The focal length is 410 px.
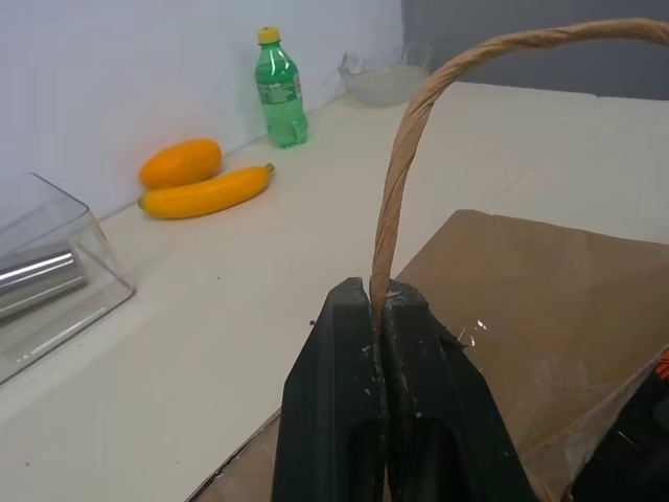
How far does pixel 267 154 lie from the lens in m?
0.624

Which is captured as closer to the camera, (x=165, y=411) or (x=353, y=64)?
(x=165, y=411)

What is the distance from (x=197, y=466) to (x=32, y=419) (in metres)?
0.144

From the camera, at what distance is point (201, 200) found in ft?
1.602

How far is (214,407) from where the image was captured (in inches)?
11.14

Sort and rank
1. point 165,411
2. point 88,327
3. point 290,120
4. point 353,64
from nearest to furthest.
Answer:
1. point 165,411
2. point 88,327
3. point 290,120
4. point 353,64

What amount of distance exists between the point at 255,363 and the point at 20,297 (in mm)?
242

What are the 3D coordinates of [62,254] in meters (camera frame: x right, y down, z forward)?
(-0.260, 0.002, 0.392)

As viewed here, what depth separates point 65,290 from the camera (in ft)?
1.302

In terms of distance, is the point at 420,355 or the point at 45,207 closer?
the point at 420,355

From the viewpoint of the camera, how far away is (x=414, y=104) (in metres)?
0.079

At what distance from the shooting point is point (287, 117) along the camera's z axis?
602mm

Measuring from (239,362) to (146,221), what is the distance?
11.15 inches

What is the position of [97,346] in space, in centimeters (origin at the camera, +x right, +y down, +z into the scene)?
(-19.9, 8.0, 34.7)

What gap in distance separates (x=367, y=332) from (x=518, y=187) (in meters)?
0.424

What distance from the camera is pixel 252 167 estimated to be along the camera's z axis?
521mm

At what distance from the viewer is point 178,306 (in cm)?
37.2

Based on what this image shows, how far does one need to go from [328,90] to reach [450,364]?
761mm

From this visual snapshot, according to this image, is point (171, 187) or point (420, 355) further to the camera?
point (171, 187)

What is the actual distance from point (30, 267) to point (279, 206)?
0.830 feet

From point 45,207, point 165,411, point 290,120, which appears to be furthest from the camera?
point 290,120

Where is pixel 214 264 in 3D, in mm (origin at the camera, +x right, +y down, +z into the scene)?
(-119, 12, 416)

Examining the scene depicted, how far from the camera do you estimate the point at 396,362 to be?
0.065 metres
